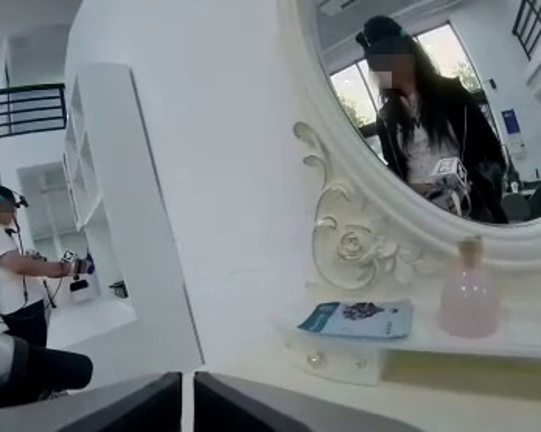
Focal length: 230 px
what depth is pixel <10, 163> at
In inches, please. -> 64.9
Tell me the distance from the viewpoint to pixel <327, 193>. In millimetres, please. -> 428
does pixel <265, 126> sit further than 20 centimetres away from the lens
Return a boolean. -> True
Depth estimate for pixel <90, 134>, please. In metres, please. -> 0.734
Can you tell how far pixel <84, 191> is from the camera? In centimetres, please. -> 114.6
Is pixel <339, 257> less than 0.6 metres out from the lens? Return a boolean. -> True
